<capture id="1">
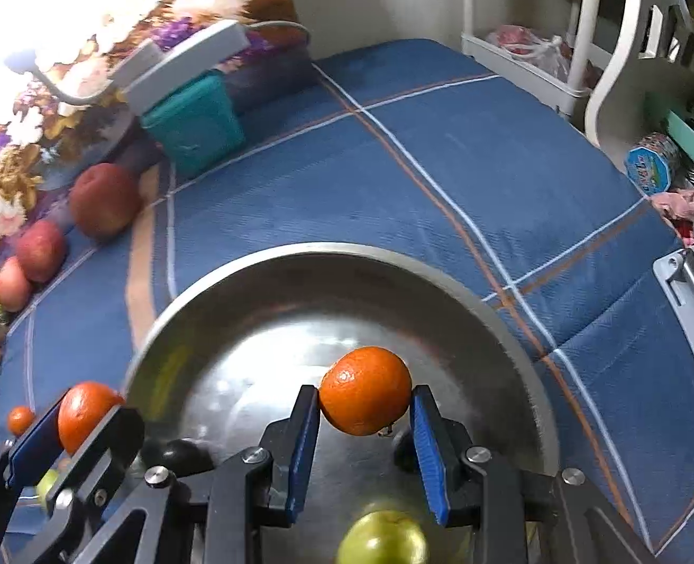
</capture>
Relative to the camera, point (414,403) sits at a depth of 11.0 centimeters.
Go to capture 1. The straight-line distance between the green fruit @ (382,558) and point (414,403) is 7.0 centimeters.
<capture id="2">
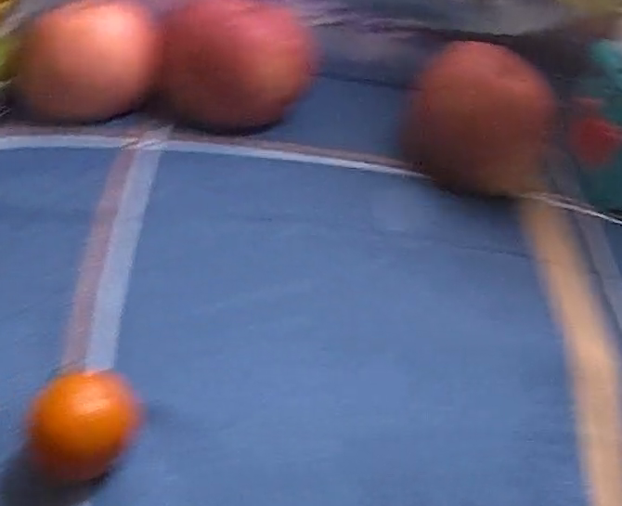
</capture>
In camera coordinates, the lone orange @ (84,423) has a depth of 15.4 centimeters.
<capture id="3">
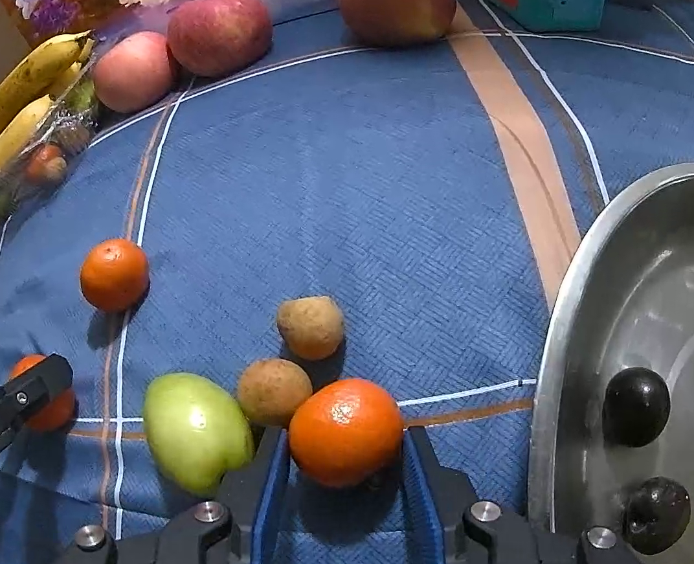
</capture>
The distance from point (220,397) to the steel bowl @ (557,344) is 10.9 centimeters.
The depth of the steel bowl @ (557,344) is 10.2 centimeters.
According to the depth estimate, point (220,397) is 12.6 centimeters from the camera.
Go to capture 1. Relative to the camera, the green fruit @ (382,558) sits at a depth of 9.5 centimeters.
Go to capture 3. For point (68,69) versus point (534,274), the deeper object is point (68,69).
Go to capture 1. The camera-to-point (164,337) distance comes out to 17.0 centimeters.
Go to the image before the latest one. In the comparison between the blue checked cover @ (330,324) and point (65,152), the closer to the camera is the blue checked cover @ (330,324).
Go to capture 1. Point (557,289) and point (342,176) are 17.5 centimeters apart.
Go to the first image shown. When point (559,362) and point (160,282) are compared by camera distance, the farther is point (160,282).
